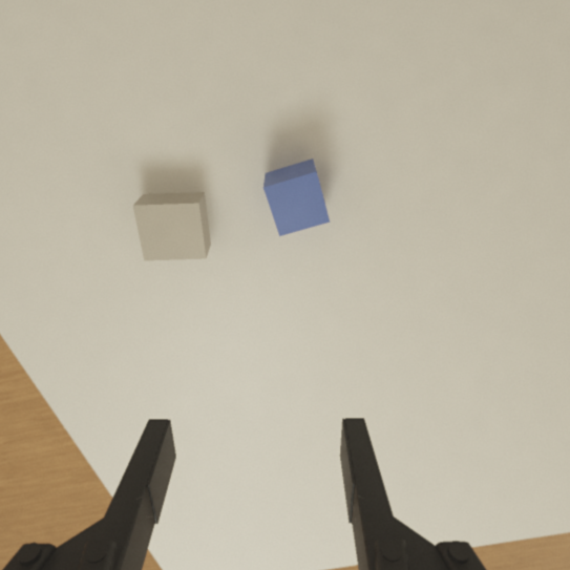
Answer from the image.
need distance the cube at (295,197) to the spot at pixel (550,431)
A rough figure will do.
42 centimeters
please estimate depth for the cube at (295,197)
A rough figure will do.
34 centimeters
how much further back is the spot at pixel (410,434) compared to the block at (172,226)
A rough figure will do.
16 centimeters
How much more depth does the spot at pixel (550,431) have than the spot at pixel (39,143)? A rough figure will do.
16 centimeters
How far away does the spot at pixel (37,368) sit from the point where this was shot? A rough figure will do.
47 centimeters
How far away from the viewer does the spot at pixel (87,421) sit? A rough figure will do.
51 centimeters
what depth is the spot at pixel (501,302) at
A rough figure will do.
44 centimeters
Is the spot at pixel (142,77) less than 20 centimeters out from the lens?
no
